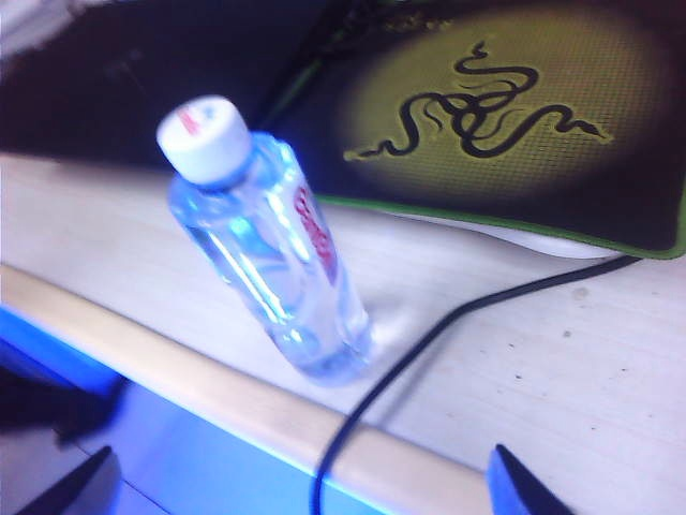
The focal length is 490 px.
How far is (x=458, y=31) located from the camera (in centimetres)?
38.9

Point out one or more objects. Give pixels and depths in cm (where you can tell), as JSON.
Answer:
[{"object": "mat", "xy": [504, 119], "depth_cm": 30.7}, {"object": "black cable", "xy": [424, 340]}]

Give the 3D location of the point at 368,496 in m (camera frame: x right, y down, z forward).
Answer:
(0.010, 0.121, 0.247)

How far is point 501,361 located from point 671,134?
0.15 m

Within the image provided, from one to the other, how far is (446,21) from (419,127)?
13.7 cm

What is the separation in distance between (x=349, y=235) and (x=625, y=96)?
0.20m

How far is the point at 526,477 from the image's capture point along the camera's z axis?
86 mm

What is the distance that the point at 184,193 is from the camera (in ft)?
0.65

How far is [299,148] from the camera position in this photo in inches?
13.68

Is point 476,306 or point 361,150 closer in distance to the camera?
point 476,306

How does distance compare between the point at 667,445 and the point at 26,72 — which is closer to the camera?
the point at 667,445

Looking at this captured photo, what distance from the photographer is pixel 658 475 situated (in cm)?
22.3

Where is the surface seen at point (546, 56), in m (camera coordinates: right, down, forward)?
(0.134, -0.136, 0.334)

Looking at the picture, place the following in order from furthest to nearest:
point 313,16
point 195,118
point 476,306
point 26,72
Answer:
point 26,72 → point 313,16 → point 476,306 → point 195,118

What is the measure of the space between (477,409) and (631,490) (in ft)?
0.25

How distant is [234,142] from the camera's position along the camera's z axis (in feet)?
0.60

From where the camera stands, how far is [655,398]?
244 mm

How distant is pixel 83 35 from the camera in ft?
1.77
